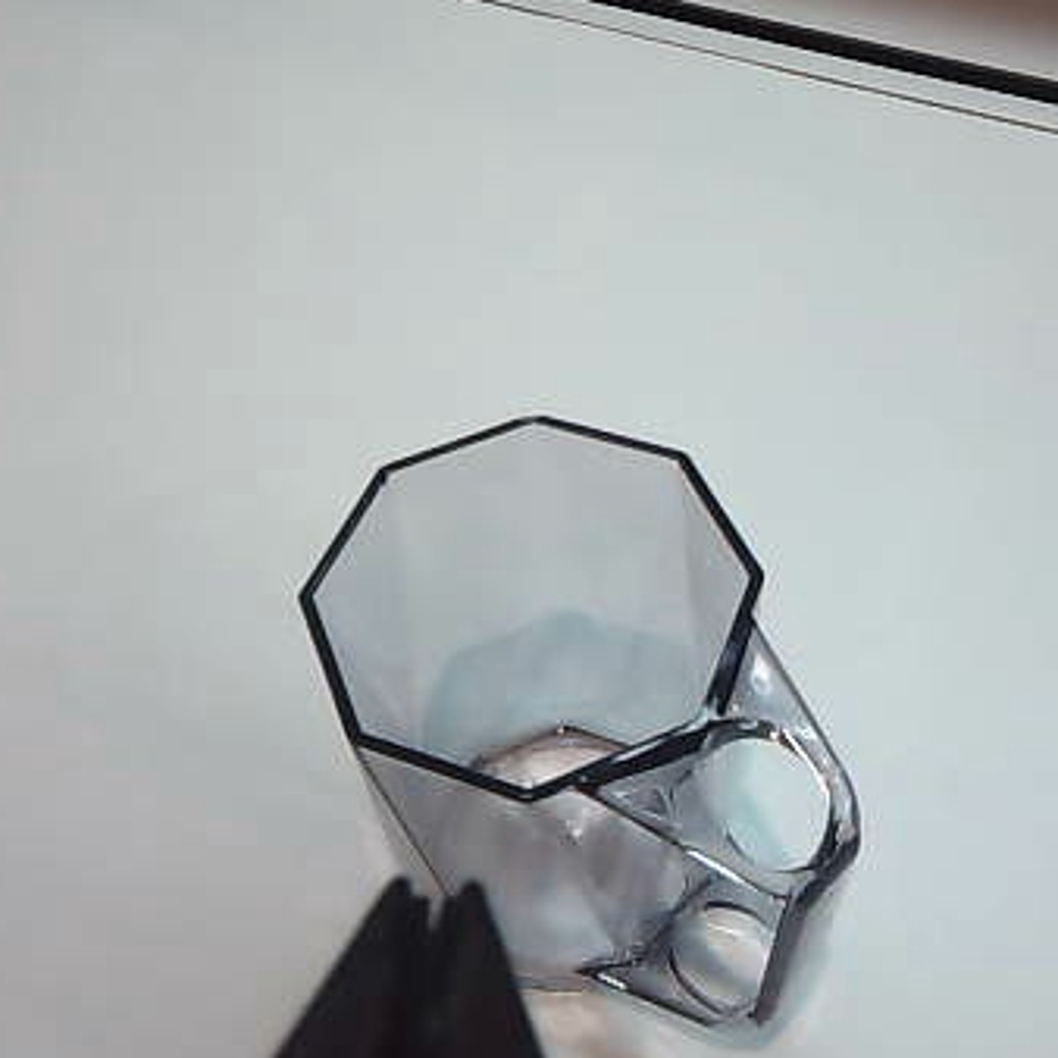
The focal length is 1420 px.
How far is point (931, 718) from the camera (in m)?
0.343
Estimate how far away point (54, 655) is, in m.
0.368
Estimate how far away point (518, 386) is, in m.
0.426
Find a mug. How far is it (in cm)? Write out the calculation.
Position in the image: (561, 693)
Edges: (462, 440), (718, 1035)
Size in pixels = √((718 - 462)² + (1035 - 440)²) = 648 px
True size ≈ 13.6 cm
Distance = focal length · true size / size in pixels = 1420 · 13.6 / 648 = 29.8 cm
